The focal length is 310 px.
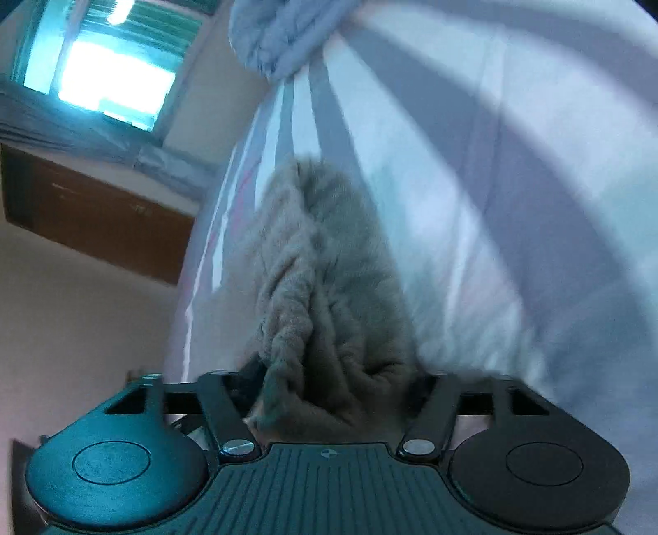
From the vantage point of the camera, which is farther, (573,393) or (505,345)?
(505,345)

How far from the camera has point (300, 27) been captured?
1.828ft

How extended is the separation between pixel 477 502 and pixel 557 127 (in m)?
0.199

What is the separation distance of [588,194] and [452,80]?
182 mm

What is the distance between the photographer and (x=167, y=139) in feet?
4.963

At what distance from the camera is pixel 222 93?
4.437 feet

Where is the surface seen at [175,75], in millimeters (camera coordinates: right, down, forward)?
(-856, -1162, 1223)

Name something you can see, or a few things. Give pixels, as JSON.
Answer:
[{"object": "pants", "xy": [317, 288]}]

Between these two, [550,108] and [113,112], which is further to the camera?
[113,112]

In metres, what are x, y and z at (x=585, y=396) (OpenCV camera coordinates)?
(0.107, 0.046, 0.090)

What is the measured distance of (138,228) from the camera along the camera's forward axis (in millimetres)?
1966

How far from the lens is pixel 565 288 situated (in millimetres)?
115

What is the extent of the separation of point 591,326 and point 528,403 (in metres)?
0.064

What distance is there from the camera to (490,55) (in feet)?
0.608

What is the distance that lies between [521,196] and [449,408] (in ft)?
0.450

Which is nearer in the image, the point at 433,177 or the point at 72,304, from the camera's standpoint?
the point at 433,177

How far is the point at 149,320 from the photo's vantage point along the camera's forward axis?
2.283 metres

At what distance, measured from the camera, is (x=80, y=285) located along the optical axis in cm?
191.8
